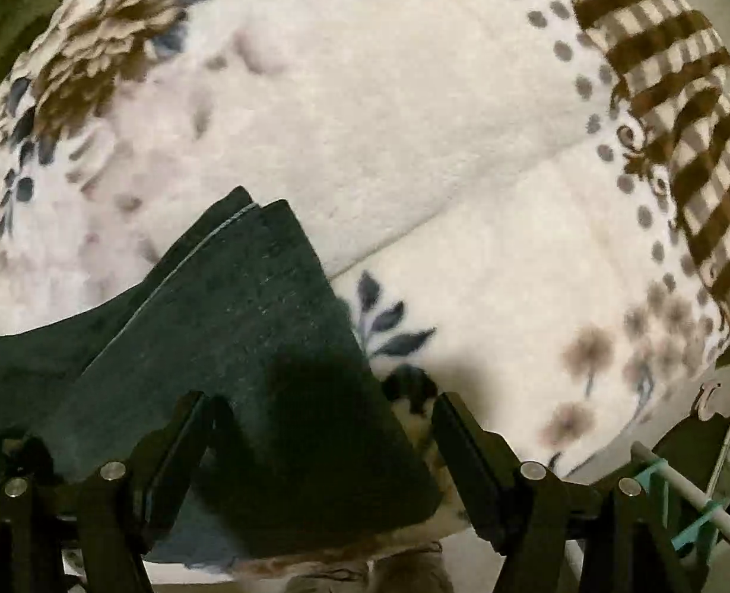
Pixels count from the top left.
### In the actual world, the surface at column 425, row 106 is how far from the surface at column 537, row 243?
3.6 inches

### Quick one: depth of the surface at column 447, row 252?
7.2 inches

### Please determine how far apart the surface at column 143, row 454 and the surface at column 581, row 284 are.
8.2 inches

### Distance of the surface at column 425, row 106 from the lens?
6.4 inches

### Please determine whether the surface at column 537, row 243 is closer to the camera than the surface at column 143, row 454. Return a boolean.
false

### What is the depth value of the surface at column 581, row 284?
6.8 inches

